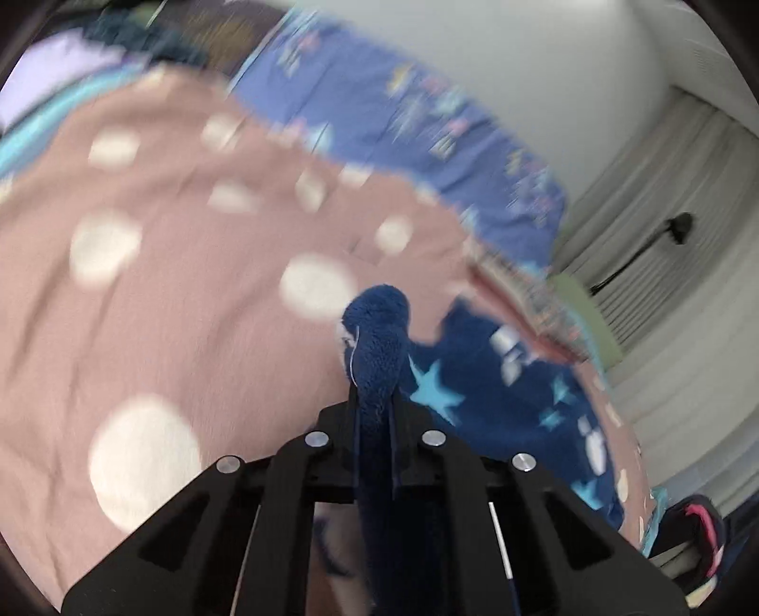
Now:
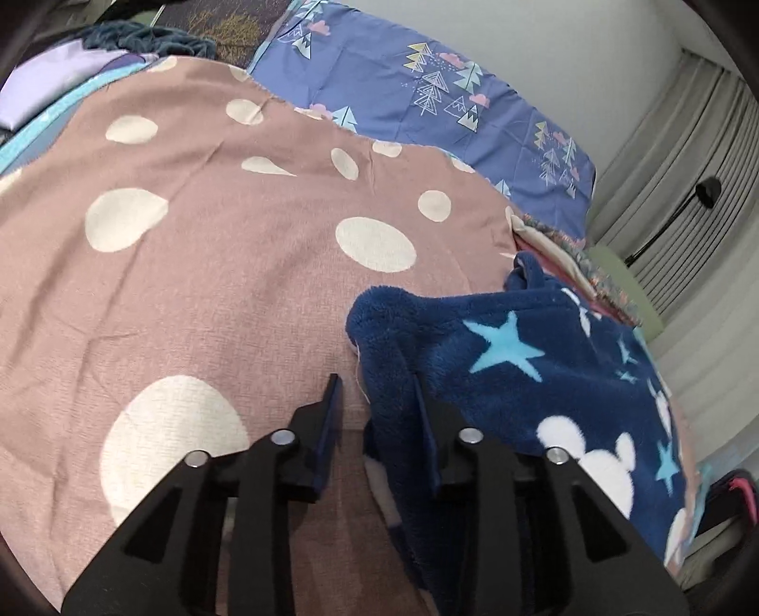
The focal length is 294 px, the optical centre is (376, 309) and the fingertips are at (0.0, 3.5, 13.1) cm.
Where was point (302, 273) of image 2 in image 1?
[251, 312]
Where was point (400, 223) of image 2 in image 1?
[351, 258]
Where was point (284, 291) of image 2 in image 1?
[234, 330]
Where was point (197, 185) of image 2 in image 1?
[170, 211]
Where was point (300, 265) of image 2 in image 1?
[251, 303]
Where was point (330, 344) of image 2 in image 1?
[266, 382]
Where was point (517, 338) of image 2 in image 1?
[440, 383]
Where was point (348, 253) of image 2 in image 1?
[294, 293]
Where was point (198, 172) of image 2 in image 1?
[172, 197]
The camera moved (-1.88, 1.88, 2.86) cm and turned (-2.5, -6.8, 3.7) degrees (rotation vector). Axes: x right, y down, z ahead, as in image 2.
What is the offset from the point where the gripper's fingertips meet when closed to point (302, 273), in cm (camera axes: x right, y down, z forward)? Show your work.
Match in image 1: (251, 312)
Lens distortion: small
Corrected for the turn = (251, 312) rotated by (2.5, 6.8, -3.7) degrees = (290, 306)
Parallax in y = 306 - 273 = 33 px
Pixels from centre = 306 - 309 = -3 px
Depth = (focal length * move down - pixels from centre * move ahead) / parallax = (294 * 1.88 - (-3) * 2.86) / 33 = (552.72 - (-8.58)) / 33 = 561.3 / 33 = 17.0 cm
Right of the camera ≈ -4.4 cm
Down from the camera ≈ -2.2 cm
Offset = (right, down, depth) - fingertips = (-4.4, -2.2, 17.0) - (0.0, 3.5, 13.1) = (-4.4, -5.7, 3.9) cm
Would closing now pinch that exact spot? no
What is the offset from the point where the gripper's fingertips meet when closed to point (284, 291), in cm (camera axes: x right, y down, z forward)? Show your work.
Match in image 1: (234, 330)
Lens distortion: too large to triangulate
Depth by eye ≈ 15.0 cm
Right of the camera ≈ -4.9 cm
Down from the camera ≈ -1.0 cm
Offset = (right, down, depth) - fingertips = (-4.9, -1.0, 15.0) - (0.0, 3.5, 13.1) = (-4.9, -4.5, 1.9) cm
Would closing now pinch that exact spot? no
